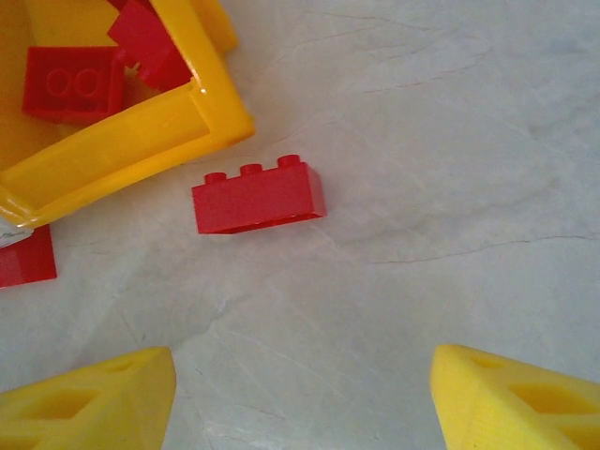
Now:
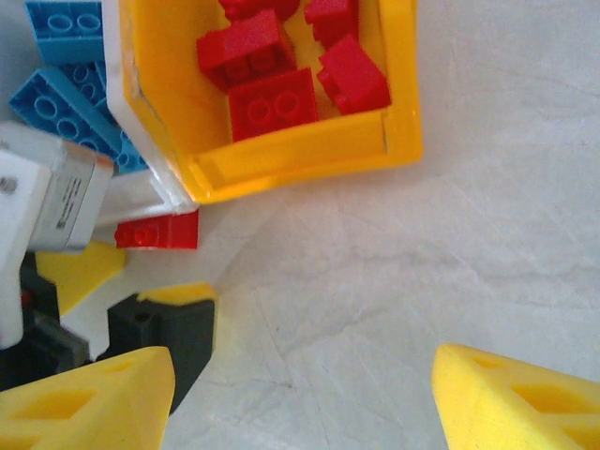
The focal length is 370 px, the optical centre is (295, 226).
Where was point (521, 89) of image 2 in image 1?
[351, 32]
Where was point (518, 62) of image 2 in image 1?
[344, 3]
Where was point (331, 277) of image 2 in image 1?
[189, 270]
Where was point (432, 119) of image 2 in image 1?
[267, 79]
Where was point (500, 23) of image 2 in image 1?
out of view
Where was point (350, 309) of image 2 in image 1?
[213, 302]
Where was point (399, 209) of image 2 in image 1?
hidden
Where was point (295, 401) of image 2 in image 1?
[174, 412]
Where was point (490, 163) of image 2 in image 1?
[331, 118]
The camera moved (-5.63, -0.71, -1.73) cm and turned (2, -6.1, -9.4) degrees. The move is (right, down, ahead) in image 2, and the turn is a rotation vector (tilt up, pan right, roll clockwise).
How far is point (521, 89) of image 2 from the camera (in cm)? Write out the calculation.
Same point in image 1: (351, 32)
Lens distortion: small
With the camera's turn undone = (351, 32) rotated by (-2, 6.1, 9.4) degrees = (421, 58)
Disparity in x = 421 - 521 = -100 px
Pixels from centre = 421 - 295 = 126 px
Depth = (focal length * move right - pixels from centre * move ahead) / disparity = (370 * (-5.63) - 126 * (-1.73)) / (-100) = (-2083.1 - (-217.98)) / (-100) = -1865.12 / (-100) = 18.7 cm
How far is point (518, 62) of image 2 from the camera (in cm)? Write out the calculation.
Same point in image 1: (344, 3)
Lens distortion: small
With the camera's turn undone = (344, 3) rotated by (-2, 6.1, 9.4) degrees = (419, 29)
Disparity in x = 419 - 518 = -99 px
Pixels from centre = 419 - 295 = 124 px
Depth = (focal length * move right - pixels from centre * move ahead) / disparity = (370 * (-5.63) - 124 * (-1.73)) / (-99) = (-2083.1 - (-214.52)) / (-99) = -1868.58 / (-99) = 18.9 cm
